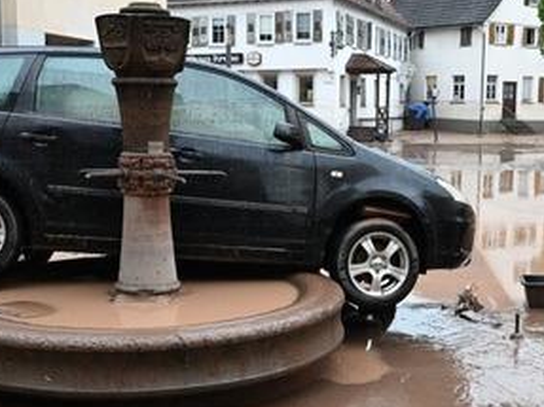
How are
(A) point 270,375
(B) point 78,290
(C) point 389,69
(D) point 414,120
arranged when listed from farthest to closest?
1. (D) point 414,120
2. (C) point 389,69
3. (B) point 78,290
4. (A) point 270,375

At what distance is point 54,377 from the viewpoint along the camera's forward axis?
5.35m

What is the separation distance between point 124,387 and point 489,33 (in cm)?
5063

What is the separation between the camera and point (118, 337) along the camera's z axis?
5.33 metres

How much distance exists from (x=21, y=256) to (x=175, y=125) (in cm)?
158

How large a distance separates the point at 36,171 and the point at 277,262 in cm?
184

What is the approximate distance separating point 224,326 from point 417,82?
53007mm

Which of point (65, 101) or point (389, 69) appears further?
point (389, 69)

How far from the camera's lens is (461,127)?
5338cm

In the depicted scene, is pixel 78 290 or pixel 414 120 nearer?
pixel 78 290

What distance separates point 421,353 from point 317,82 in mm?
39119

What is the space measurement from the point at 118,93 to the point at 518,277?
5.35 metres

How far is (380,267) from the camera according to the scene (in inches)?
285

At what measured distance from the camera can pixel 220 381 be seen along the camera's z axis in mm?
5460

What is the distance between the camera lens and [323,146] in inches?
287

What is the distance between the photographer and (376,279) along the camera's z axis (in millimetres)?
7240

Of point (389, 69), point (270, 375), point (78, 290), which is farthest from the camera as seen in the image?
point (389, 69)

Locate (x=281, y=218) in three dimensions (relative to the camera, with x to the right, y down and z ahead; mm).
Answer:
(72, 113, 7121)

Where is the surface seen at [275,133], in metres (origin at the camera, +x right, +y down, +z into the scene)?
(0.03, -0.51, 7.14)

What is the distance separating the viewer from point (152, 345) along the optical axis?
5294 mm

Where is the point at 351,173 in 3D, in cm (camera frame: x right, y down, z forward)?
(60, -23, 723)

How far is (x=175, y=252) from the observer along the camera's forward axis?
6.95m

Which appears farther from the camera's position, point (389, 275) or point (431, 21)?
point (431, 21)
